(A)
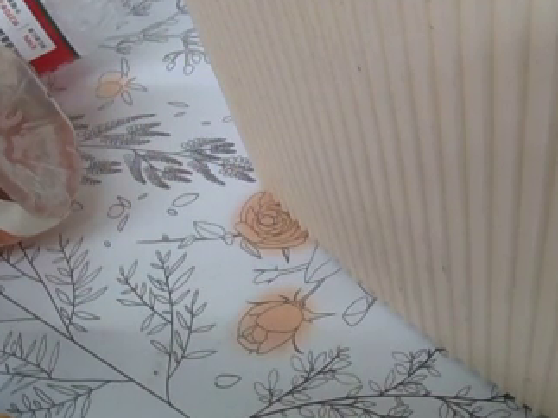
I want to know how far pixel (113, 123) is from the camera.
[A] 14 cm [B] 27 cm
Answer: [B]
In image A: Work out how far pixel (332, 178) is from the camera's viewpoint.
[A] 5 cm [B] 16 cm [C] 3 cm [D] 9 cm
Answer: [B]
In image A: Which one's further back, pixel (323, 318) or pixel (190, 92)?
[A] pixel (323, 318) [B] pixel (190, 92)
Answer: [B]
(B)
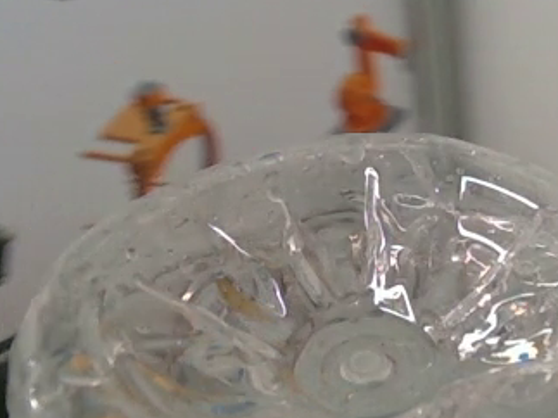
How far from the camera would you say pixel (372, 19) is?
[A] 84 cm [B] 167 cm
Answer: [A]
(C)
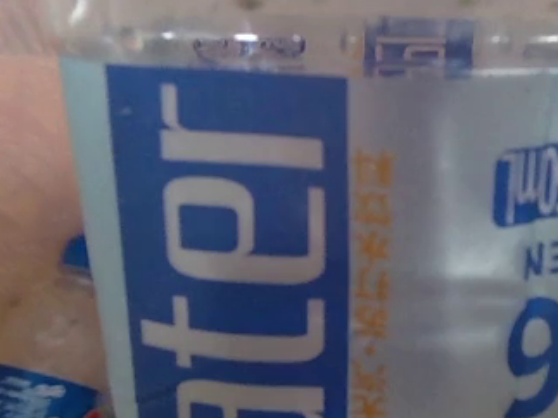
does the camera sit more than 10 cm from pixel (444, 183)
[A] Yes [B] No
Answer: [B]
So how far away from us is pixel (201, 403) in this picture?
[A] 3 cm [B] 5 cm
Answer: [B]
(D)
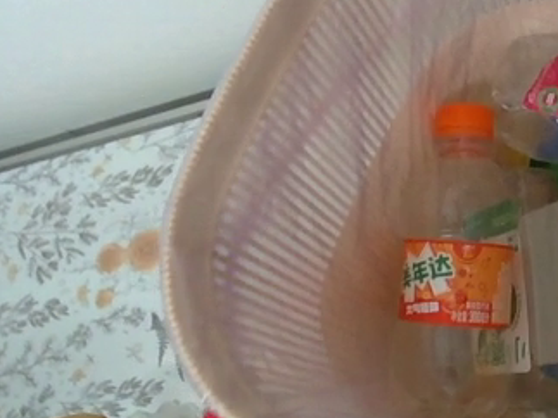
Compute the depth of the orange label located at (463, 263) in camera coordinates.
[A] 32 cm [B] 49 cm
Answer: [A]
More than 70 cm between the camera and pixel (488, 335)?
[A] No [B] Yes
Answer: [A]
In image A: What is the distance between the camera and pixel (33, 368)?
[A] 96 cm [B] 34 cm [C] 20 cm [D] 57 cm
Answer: [C]
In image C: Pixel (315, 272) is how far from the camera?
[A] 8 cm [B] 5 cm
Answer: [B]
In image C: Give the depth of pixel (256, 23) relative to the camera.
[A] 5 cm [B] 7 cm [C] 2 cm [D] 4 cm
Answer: [A]
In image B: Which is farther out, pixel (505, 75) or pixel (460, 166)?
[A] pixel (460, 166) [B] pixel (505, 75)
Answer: [B]
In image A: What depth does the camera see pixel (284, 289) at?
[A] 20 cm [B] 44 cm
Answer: [A]
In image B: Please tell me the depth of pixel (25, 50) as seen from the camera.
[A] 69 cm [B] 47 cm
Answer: [A]
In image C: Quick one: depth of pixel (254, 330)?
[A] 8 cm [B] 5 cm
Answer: [B]
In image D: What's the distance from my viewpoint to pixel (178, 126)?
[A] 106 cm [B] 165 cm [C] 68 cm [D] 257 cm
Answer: [C]
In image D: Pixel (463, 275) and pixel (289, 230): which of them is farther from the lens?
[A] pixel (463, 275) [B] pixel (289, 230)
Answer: [A]
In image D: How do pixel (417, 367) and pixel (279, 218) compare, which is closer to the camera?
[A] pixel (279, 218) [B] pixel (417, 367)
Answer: [A]
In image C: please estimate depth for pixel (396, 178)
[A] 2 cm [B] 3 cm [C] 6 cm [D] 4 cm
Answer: [D]
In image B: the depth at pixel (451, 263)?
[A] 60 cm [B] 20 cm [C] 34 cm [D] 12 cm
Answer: [D]
